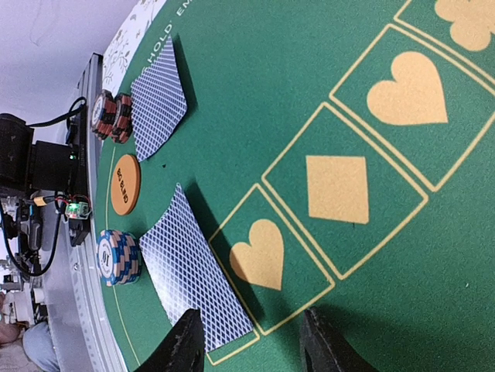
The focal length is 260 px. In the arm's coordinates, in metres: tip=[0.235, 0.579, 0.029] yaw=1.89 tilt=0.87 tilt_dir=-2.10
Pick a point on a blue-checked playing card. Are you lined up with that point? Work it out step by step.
Blue-checked playing card: pixel (188, 278)
Spot straight below the gripper: (272, 310)
Gap right in the image ~ -0.049 m
Gap up in the image ~ 0.010 m
Image right, in the arm's axes = (cos(yaw), sin(yaw)) = (cos(1.89), sin(1.89)) = (-0.314, 0.949)
Image up, in the arm's axes = (-sin(yaw), cos(yaw)) = (-0.949, -0.314)
Move = gap right * image right + gap up * image up = -0.049 * (-0.314, 0.949) + 0.010 * (-0.949, -0.314) = (0.006, -0.050) m
Target = tip + move = (0.235, 0.579) + (0.006, -0.050) = (0.241, 0.529) m
Length of the move = sqrt(0.006**2 + (-0.050)**2) = 0.050 m
Lined up (within 0.02 m)? 0.050 >= 0.02, so no
